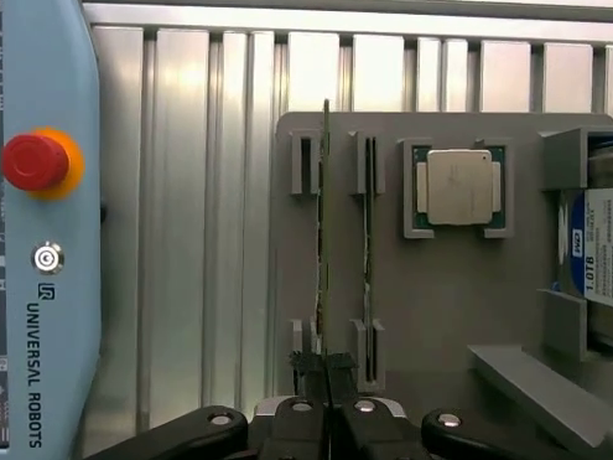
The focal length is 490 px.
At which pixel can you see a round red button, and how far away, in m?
(35,160), 0.234 m

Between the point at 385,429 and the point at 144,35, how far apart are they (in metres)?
0.279

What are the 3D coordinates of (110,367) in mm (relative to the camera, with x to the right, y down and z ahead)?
(-119, 84, 297)

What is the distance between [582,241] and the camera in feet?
0.876

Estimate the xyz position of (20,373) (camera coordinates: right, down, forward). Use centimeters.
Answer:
(-15.4, 7.7, 26.1)

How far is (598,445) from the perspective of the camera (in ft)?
0.581

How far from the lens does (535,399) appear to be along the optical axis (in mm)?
223

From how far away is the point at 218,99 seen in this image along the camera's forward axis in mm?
298

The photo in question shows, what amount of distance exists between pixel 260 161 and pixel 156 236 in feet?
0.255

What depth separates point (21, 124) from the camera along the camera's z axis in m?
0.251

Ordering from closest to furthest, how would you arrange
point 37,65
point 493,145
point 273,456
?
point 273,456, point 37,65, point 493,145

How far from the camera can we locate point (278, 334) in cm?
29.6

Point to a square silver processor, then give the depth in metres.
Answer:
(458, 189), 0.279 metres

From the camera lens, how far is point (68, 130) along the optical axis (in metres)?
0.252

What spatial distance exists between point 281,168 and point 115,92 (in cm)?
11.1

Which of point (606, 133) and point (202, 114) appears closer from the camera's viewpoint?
point (606, 133)

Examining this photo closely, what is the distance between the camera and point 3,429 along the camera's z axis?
26.8cm

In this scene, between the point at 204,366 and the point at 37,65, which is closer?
the point at 37,65

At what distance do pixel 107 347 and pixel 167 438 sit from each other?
0.747 ft
